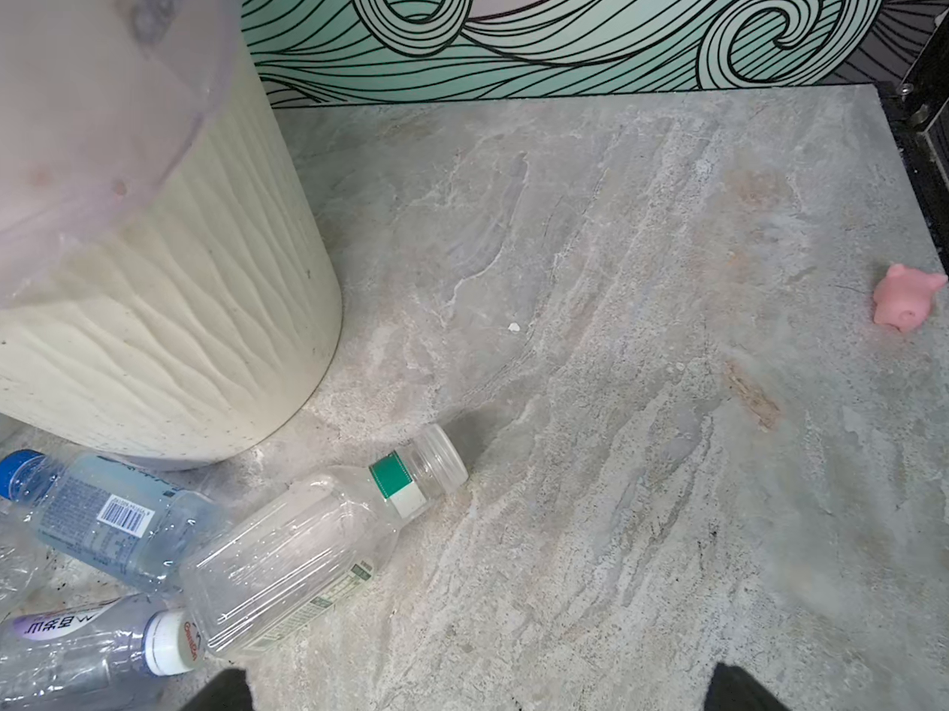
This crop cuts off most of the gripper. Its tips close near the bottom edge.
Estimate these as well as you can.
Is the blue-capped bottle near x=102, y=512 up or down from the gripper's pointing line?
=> down
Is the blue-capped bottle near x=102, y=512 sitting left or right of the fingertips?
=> left
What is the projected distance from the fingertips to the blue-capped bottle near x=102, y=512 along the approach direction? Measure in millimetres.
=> about 176 millimetres
